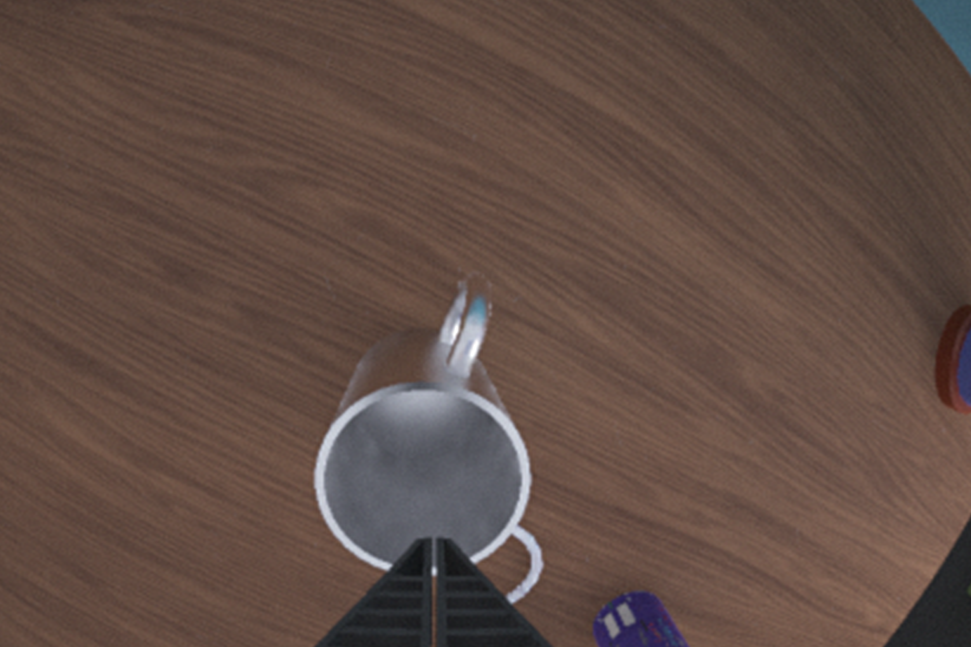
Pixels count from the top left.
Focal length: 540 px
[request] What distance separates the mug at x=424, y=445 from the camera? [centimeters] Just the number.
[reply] 30.0
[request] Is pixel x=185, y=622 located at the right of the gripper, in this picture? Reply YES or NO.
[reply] NO
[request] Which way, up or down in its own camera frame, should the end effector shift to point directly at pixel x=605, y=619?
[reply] down
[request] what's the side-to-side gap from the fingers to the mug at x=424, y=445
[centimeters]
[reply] left by 0.6
